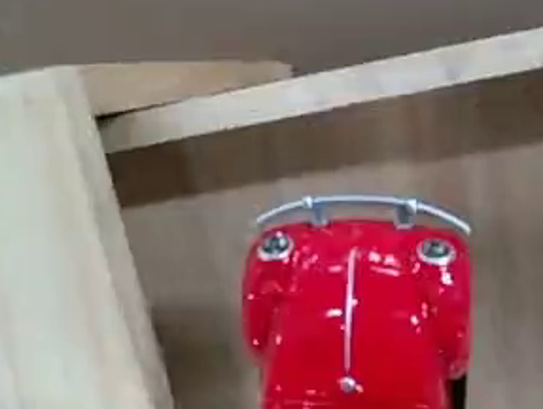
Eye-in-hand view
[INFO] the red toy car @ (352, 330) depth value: 13.1 centimetres
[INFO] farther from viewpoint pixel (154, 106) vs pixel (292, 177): Pixel (292, 177)
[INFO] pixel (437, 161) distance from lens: 23.5 centimetres
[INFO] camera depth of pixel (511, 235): 23.1 centimetres
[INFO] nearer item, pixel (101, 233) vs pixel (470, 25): Pixel (101, 233)
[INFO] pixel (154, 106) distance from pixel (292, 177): 5.9 centimetres
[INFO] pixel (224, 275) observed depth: 25.2 centimetres
